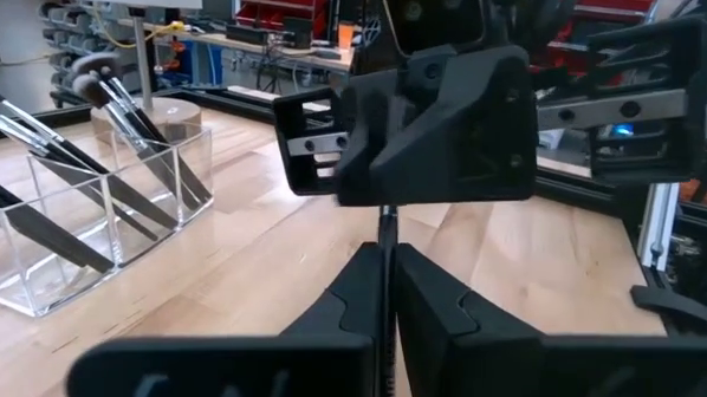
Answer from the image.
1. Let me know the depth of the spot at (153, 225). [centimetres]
31.7cm
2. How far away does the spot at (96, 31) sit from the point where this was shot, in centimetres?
252.9cm
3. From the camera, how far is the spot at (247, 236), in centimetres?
34.4cm
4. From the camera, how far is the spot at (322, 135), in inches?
8.0in
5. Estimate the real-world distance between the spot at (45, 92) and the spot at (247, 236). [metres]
3.840m
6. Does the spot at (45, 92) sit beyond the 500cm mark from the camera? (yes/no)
no
